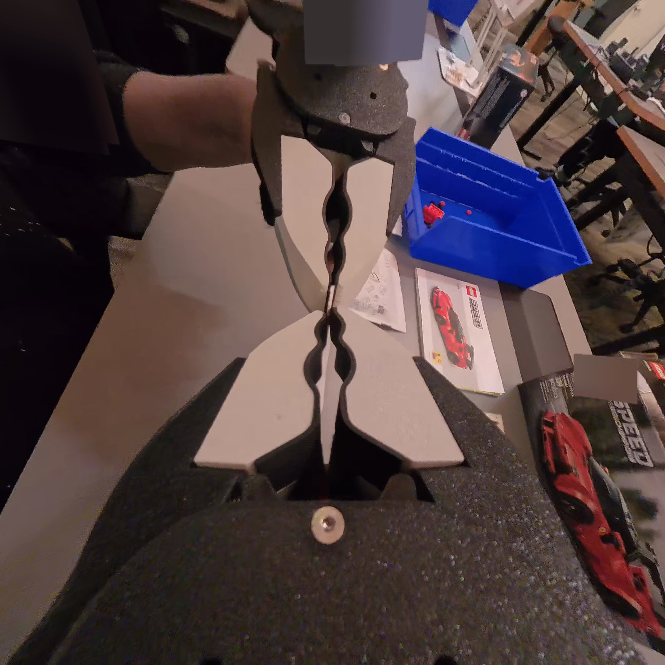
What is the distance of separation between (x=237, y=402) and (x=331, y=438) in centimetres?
25.0

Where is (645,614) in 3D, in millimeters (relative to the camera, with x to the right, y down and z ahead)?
(286, 258, 255)

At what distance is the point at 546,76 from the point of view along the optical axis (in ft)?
12.065

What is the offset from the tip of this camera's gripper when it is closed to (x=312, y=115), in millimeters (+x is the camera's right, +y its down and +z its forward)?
(-9, -98, -5)

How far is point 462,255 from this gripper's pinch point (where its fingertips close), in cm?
40.0

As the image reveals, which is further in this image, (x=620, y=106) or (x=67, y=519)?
(x=620, y=106)

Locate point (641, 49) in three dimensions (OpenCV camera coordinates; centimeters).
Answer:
(417.9, -382.8, 376.7)

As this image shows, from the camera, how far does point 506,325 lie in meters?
0.483

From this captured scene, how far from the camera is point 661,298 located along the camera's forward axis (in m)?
1.865

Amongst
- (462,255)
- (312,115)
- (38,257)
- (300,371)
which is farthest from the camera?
(462,255)

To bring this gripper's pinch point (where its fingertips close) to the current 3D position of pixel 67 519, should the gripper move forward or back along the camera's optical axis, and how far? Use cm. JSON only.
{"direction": "forward", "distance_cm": 7.4}

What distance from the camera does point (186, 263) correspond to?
339mm

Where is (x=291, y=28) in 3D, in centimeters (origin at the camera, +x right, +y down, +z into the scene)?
(-2.0, -15.0, 13.8)

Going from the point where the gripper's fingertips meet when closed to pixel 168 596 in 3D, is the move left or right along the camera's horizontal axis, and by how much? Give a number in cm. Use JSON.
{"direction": "left", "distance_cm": 2.3}

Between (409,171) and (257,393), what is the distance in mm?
149

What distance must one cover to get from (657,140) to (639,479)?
255.6 centimetres

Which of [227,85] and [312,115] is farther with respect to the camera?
[227,85]

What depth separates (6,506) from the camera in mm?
210

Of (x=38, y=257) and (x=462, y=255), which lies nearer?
(x=38, y=257)

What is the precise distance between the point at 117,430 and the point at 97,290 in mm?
151

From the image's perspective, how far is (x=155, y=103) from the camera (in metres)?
0.221

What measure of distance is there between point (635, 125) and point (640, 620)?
2549 millimetres

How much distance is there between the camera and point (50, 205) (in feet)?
1.041

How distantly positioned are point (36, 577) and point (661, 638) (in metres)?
0.509

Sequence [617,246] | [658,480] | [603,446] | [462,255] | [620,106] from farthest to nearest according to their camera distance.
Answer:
[617,246] → [620,106] → [462,255] → [603,446] → [658,480]

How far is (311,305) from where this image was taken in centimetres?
14.7

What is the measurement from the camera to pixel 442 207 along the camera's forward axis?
562 mm
